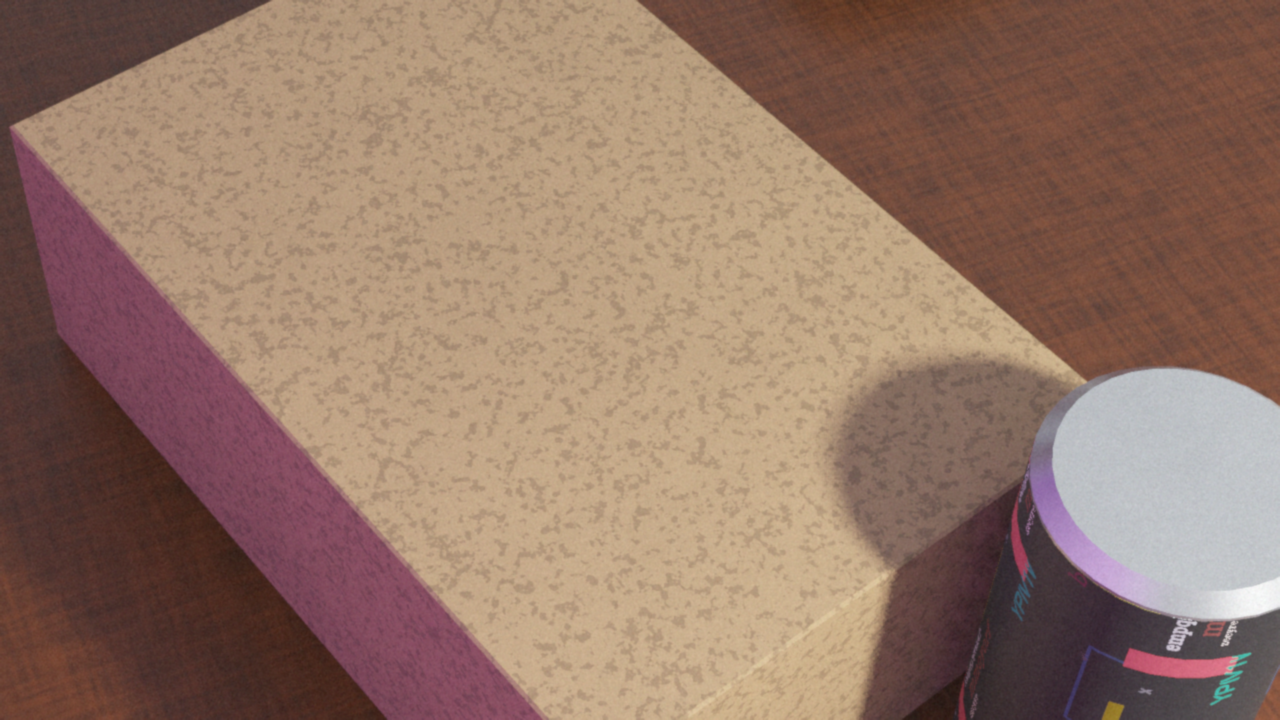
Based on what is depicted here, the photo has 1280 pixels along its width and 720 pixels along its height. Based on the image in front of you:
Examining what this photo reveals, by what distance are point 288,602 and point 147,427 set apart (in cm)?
6.7

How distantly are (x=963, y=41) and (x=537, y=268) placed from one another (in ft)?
0.783

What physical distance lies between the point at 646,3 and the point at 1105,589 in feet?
1.109

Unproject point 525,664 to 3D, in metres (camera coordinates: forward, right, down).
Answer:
(0.487, -0.024, 0.065)

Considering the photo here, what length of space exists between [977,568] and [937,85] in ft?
0.756

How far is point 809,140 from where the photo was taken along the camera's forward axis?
70.9 centimetres

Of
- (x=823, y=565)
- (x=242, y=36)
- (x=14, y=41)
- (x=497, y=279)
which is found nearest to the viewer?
(x=823, y=565)

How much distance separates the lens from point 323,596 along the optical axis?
56.3 centimetres

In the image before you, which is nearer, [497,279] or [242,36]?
[497,279]

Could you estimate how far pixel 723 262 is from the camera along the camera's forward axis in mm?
562

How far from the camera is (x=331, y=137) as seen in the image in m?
0.584

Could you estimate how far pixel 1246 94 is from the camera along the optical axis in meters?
0.731

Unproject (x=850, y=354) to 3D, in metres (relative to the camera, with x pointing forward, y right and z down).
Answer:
(0.545, 0.050, -0.001)

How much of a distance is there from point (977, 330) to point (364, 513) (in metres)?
0.155

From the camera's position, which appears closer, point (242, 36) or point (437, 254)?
point (437, 254)

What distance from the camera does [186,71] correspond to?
597 millimetres

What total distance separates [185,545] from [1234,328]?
0.307 metres

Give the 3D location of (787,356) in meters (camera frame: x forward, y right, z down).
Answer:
(0.544, 0.035, -0.001)

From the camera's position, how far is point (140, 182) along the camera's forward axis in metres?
0.571

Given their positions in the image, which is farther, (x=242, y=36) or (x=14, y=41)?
(x=14, y=41)

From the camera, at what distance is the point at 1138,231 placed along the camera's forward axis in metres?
0.691

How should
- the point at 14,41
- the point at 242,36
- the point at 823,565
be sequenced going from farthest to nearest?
the point at 14,41 → the point at 242,36 → the point at 823,565

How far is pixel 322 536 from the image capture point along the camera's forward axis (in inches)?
21.26
